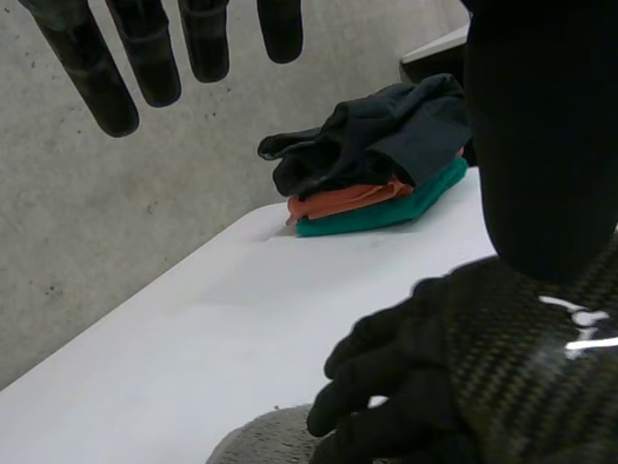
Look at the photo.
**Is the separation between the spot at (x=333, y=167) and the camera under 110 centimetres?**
yes

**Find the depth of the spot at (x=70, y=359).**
roughly 57.7 centimetres

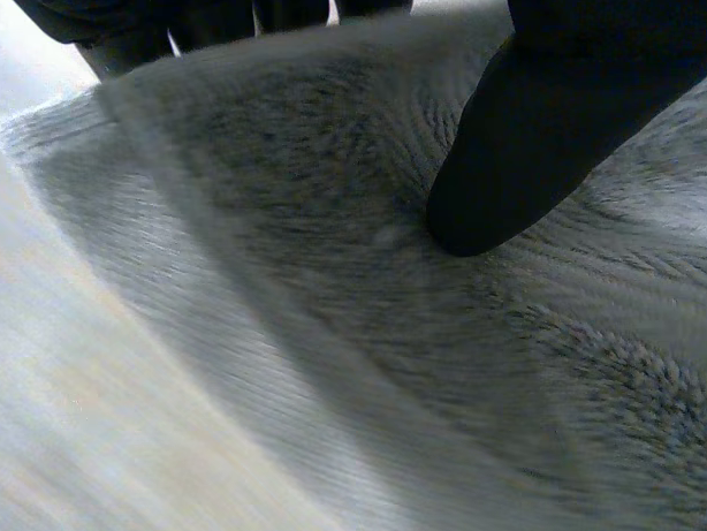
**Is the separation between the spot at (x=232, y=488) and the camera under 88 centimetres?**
yes

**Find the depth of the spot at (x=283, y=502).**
roughly 45.9 centimetres

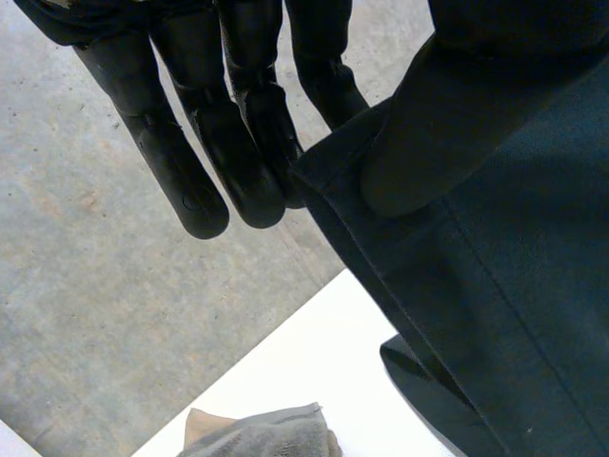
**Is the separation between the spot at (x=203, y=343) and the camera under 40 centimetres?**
no

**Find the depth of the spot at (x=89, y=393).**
roughly 65.4 centimetres

